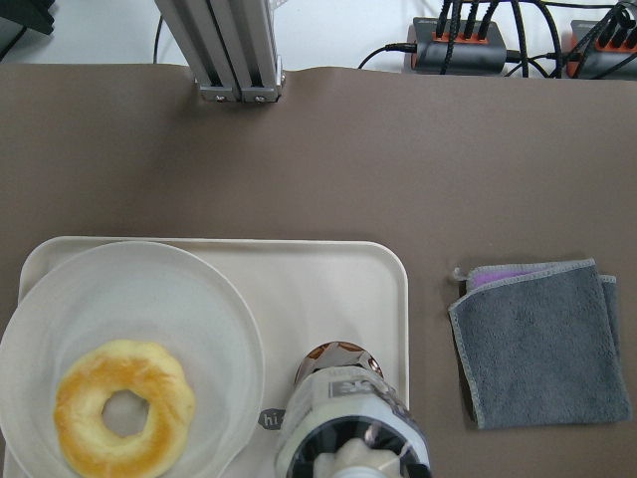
Prompt: Checking: how far is the folded grey cloth at (x=542, y=340) from my camera right now? Round it.
Response: 37 centimetres

Prompt: The spot at (x=512, y=421) is how far from the folded grey cloth at (x=542, y=340)? Round it.
Response: 7 centimetres

Prompt: camera to the spot at (x=512, y=421) distance pls
Round it.
Response: 36 centimetres

Prompt: Work out how far the spot at (x=203, y=312) is from the camera's viewpoint. Round it.
Response: 37 centimetres

